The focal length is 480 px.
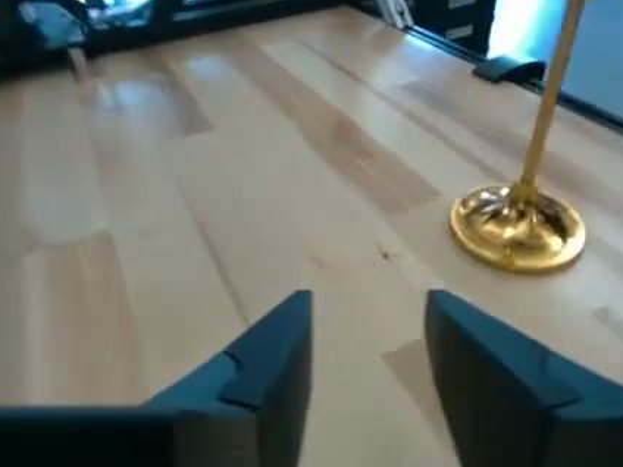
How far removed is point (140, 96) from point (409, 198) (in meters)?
0.27

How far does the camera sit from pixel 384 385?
7.45 inches

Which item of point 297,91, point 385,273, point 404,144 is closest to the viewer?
point 385,273

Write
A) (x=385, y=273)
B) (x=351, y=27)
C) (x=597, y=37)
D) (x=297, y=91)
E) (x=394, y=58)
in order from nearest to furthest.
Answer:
(x=385, y=273)
(x=297, y=91)
(x=394, y=58)
(x=351, y=27)
(x=597, y=37)

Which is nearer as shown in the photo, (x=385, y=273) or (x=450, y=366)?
(x=450, y=366)

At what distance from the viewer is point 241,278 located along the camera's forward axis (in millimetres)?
242

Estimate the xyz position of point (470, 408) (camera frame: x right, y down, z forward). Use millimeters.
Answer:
(27, 30, 79)

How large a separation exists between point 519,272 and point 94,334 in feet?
0.67

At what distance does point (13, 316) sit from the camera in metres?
0.23

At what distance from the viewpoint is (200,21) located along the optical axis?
0.54 meters

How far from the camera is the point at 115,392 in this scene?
0.20 metres

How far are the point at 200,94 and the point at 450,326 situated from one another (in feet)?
1.24

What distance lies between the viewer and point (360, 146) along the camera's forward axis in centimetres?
33.0

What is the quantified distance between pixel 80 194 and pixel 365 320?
0.681ft

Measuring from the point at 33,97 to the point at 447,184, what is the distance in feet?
1.23

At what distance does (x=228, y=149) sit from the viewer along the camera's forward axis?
1.121 feet

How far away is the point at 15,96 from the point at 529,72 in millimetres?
459

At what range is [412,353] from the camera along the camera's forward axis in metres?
0.20

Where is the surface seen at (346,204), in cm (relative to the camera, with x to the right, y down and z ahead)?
(2.1, -1.7, 28.1)

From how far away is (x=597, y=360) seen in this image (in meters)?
0.19

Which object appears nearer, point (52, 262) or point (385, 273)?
point (385, 273)

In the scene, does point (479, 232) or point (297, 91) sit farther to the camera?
point (297, 91)

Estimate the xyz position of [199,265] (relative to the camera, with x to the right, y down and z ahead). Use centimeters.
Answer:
(-5.8, 1.7, 25.2)
